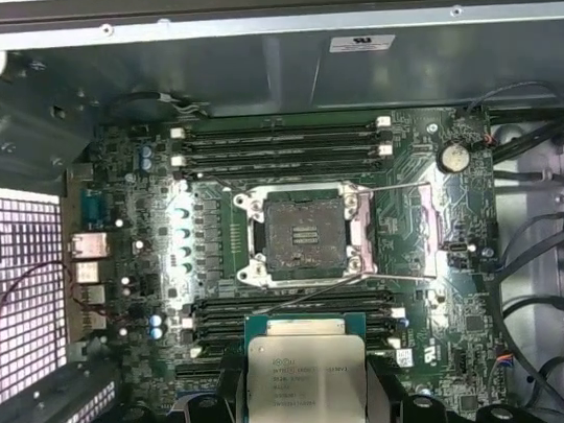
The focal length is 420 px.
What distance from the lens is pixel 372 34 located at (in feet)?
0.632

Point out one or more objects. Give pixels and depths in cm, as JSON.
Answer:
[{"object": "cpu", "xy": [306, 390], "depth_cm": 15.0}, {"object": "socket", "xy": [306, 237], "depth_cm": 30.7}, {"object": "motherboard", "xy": [440, 303], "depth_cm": 30.7}]

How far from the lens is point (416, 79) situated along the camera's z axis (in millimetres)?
257

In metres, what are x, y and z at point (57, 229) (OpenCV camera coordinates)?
(-0.149, 0.012, 0.273)

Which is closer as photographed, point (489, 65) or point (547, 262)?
point (489, 65)

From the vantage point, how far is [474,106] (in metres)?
0.295

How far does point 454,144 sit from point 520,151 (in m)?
0.059

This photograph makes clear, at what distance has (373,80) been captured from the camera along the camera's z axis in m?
0.258

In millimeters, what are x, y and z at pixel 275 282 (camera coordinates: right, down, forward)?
(-5, 53, 308)

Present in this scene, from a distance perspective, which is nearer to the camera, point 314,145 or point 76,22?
point 76,22

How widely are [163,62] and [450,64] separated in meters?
0.158

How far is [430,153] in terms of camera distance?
0.311m

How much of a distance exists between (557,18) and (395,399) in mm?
159

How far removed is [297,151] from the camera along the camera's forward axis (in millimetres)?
311

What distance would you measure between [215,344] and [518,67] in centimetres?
26.9

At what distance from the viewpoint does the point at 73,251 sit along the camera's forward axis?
282mm

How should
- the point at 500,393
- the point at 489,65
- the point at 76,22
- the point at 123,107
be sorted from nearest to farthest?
the point at 76,22 → the point at 489,65 → the point at 123,107 → the point at 500,393

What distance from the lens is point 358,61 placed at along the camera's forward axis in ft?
0.736
